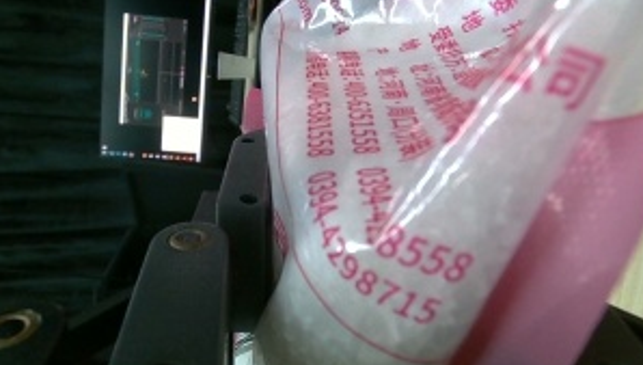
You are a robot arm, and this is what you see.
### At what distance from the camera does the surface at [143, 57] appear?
6.0 feet.

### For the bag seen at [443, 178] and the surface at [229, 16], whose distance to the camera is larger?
The surface at [229, 16].

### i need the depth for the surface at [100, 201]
7.4 feet.

